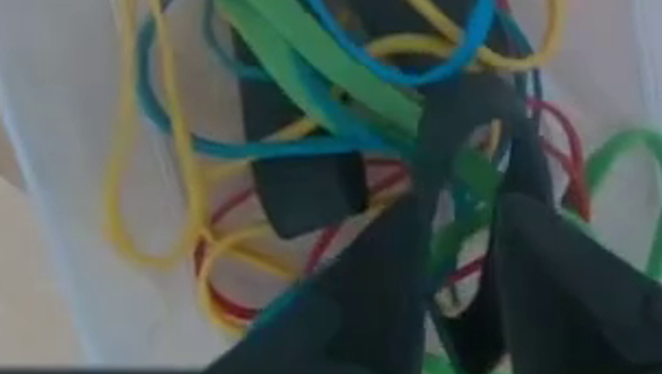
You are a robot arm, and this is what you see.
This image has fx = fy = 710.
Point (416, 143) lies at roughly 0.130 m from the camera.
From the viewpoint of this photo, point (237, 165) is 0.158 m away.
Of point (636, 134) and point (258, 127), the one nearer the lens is point (258, 127).
